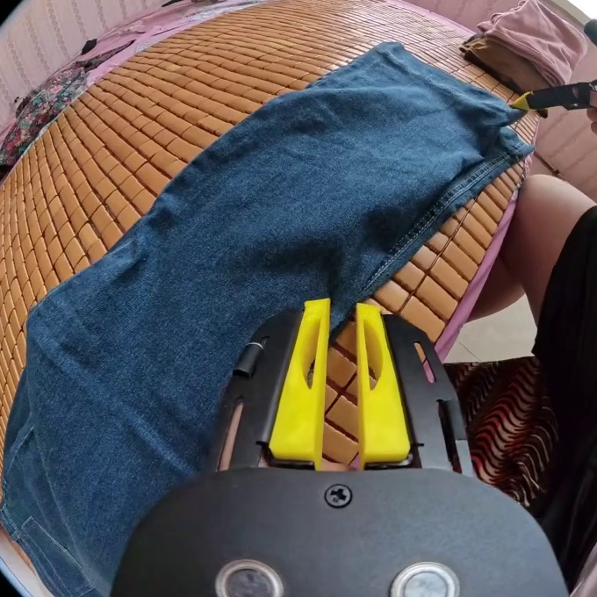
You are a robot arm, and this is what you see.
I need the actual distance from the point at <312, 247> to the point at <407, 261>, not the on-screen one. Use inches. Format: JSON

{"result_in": 3.3}

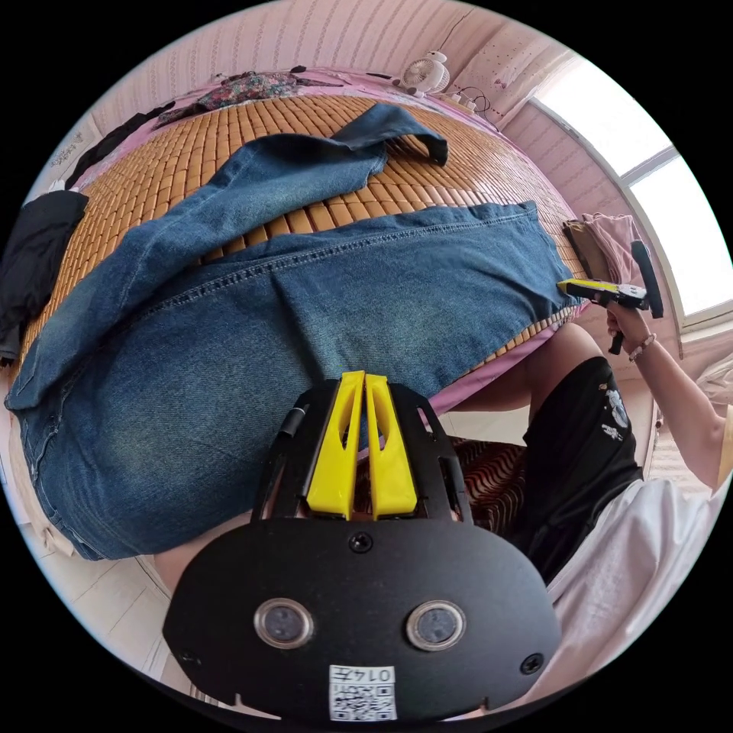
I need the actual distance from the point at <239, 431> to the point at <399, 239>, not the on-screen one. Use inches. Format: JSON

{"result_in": 10.2}

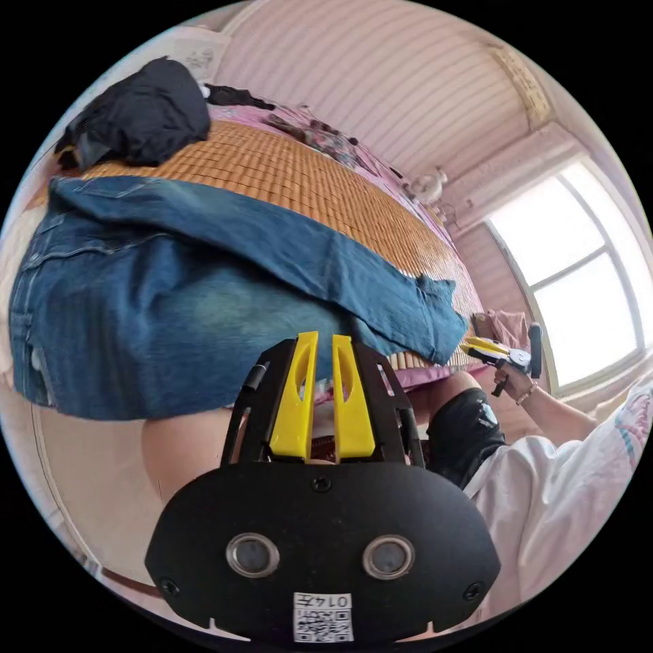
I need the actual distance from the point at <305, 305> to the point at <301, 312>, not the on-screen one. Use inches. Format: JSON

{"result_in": 0.5}

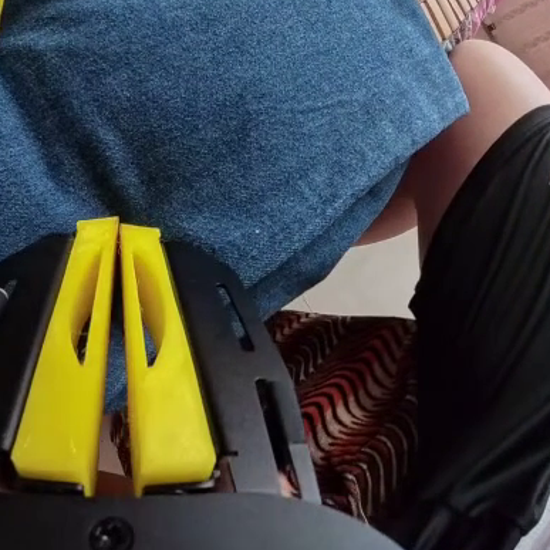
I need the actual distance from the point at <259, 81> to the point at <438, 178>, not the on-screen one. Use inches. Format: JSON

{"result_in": 9.5}

